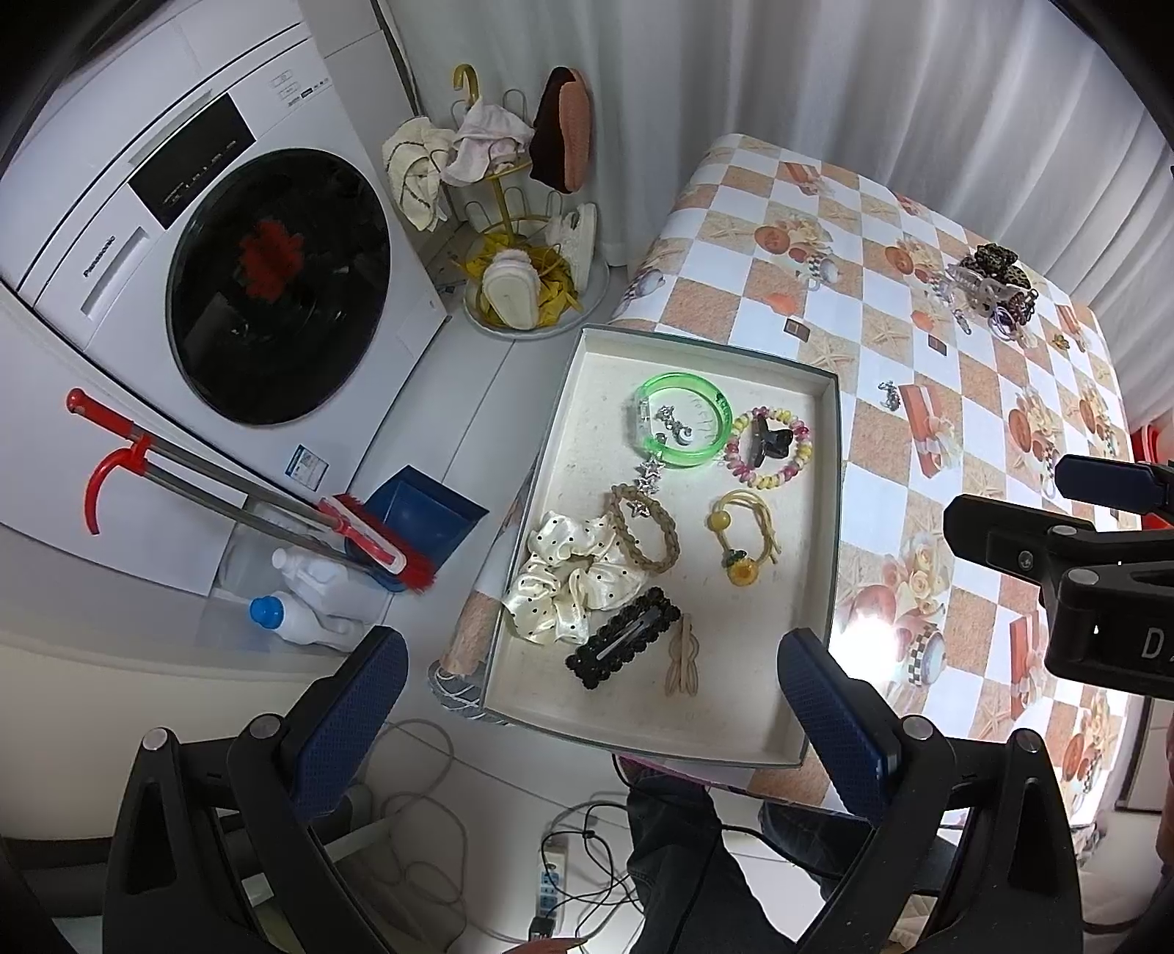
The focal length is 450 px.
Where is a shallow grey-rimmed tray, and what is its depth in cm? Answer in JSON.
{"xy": [734, 698], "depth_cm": 27.9}
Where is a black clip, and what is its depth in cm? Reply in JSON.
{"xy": [624, 639], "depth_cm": 29.0}
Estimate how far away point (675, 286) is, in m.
0.393
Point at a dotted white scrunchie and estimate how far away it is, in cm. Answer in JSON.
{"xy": [558, 580], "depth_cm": 29.0}
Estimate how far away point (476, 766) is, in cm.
77.8
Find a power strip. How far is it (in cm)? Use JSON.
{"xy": [558, 874], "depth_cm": 66.5}
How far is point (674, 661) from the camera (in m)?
0.289
